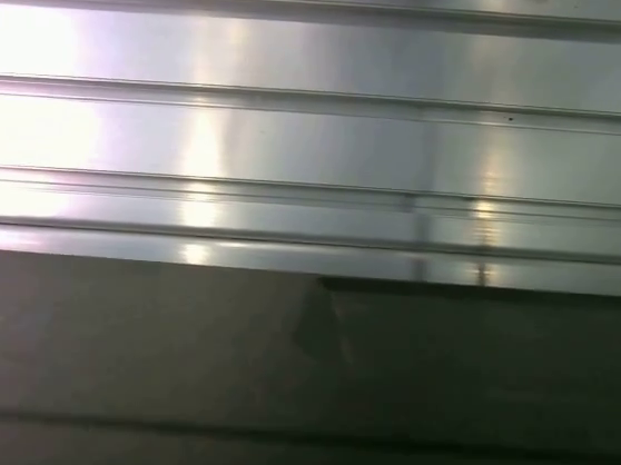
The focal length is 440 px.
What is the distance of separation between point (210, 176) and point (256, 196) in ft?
0.076

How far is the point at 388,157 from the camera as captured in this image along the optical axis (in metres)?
0.207

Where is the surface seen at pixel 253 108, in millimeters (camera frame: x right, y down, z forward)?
(-26, -56, 201)

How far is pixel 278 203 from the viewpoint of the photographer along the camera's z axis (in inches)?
8.41

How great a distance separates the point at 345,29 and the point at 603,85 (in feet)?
0.395

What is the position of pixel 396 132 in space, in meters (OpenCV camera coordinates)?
(0.040, -0.046, 0.205)

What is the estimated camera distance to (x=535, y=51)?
0.646 ft

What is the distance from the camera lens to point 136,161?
0.201 meters

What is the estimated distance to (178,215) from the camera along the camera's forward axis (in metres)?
0.213

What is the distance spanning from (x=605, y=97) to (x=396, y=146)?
0.098 metres

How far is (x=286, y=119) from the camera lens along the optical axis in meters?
0.202

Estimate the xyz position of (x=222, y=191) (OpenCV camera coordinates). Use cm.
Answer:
(-4.2, -1.9, 21.2)

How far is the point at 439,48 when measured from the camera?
197mm

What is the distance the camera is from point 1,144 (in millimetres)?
204

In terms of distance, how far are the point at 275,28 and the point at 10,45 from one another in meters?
0.116

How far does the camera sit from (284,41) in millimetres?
198

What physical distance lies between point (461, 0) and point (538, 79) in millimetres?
49
